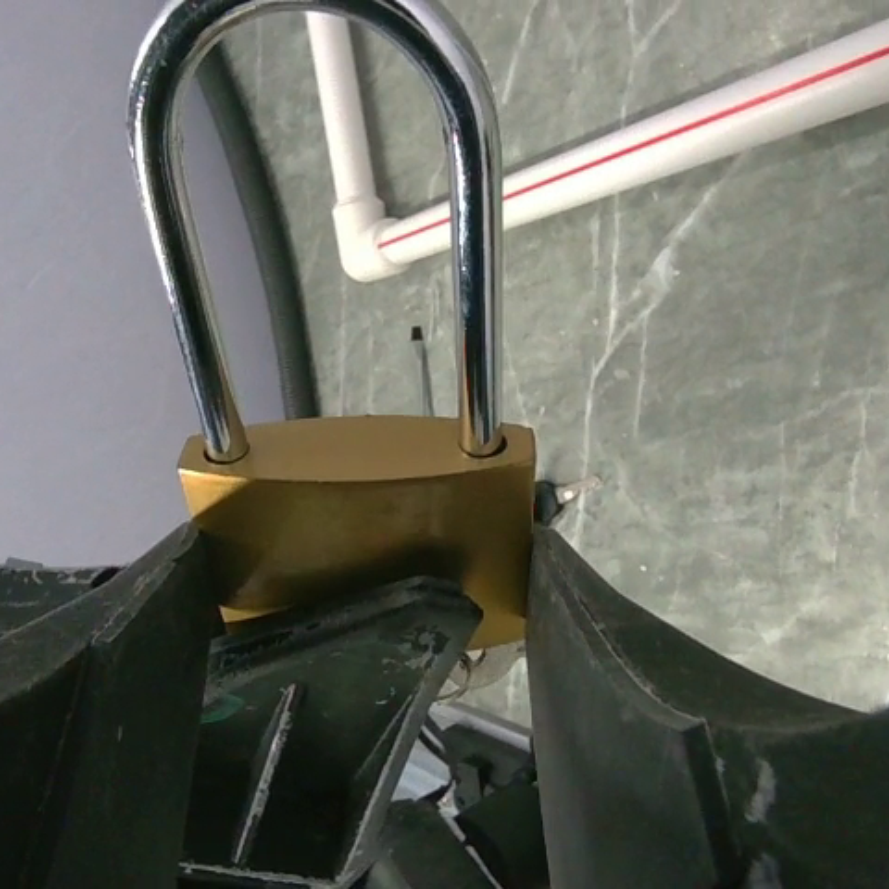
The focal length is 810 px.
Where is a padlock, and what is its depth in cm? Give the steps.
Pixel: (341, 504)
Endpoints: (179, 343), (499, 305)
Size in pixels = sqrt((499 - 179)**2 + (343 - 305)**2) = 322 px
True size ~ 4.8 cm
Depth = focal length * true size / size in pixels = 810 * 4.8 / 322 = 12.1 cm
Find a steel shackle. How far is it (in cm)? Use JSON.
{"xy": [467, 93], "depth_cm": 10.7}
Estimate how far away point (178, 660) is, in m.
0.112
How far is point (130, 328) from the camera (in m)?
0.641
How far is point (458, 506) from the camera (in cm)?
13.1
